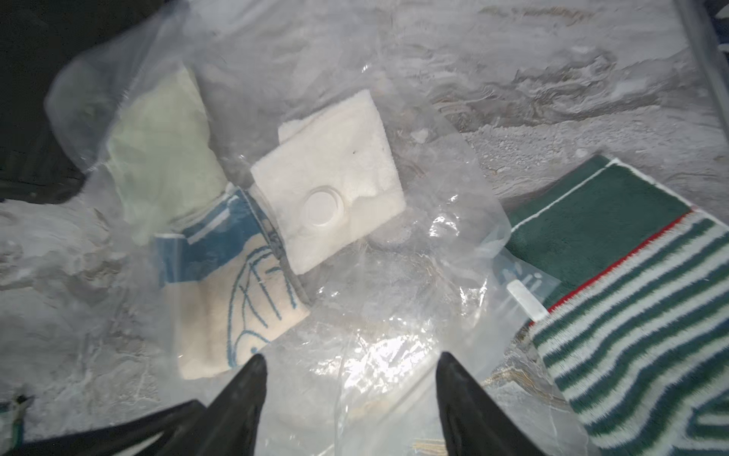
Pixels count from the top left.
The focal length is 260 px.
How far away does the folded green-and-white striped towel located at 631,316 sit from the point where this was shot? 21.1 cm
How far away does the cream-and-blue towel located at 236,307 sit from the point where this was shot? 31.6 cm
How far away does point 614,274 sit from the point where this was shot? 22.1 cm
